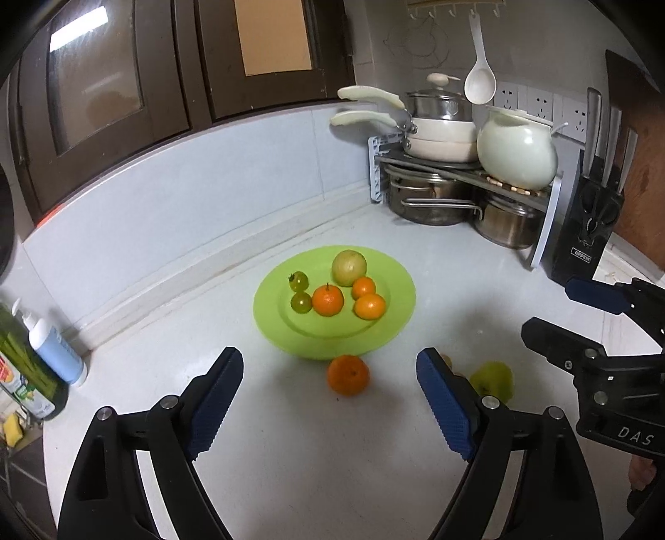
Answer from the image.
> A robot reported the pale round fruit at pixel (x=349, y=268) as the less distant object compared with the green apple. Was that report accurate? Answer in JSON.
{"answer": "no"}
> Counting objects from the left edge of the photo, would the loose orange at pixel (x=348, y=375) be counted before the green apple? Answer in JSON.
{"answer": "yes"}
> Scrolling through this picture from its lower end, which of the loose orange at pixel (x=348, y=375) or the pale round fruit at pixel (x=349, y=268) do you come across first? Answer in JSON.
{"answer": "the loose orange"}
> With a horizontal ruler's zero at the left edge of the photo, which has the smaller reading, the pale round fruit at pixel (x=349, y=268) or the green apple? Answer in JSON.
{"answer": "the pale round fruit"}
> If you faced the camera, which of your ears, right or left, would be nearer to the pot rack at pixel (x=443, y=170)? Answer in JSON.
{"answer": "left"}
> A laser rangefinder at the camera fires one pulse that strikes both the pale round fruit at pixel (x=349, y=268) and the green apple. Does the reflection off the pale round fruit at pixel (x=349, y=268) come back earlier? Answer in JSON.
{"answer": "no"}
